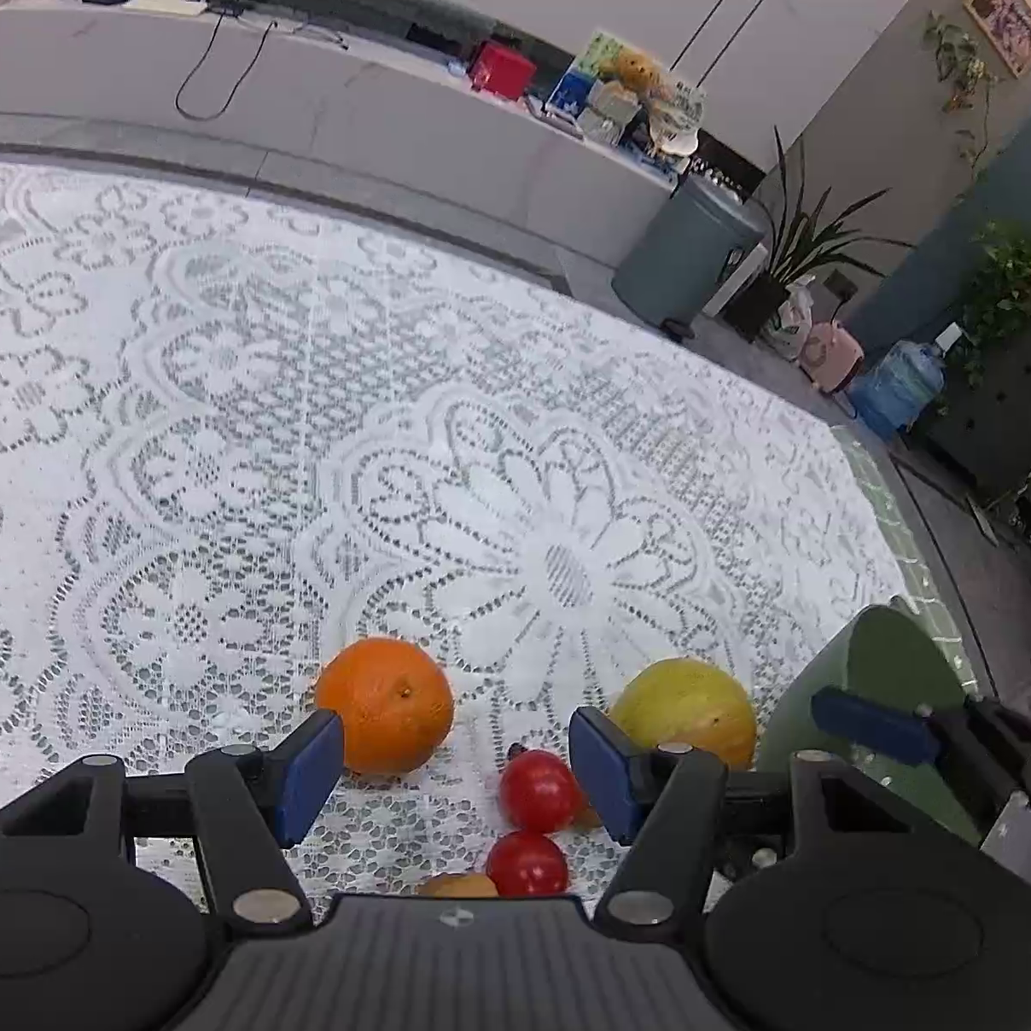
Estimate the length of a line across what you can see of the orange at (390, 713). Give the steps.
Real size ≈ 4.6 cm
Edge pixels: (356, 641), (417, 767)
Apparent size = √((417 - 356)² + (767 - 641)²) = 140 px
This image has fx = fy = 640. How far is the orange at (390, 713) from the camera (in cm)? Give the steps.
Distance from the camera = focal length · real size / apparent size = 640 · 4.6 / 140 = 21.0 cm
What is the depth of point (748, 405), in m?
0.539
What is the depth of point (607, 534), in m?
0.345
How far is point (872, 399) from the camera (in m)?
2.062
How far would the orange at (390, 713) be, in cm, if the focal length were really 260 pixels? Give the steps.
Distance from the camera = focal length · real size / apparent size = 260 · 4.6 / 140 = 8.5 cm
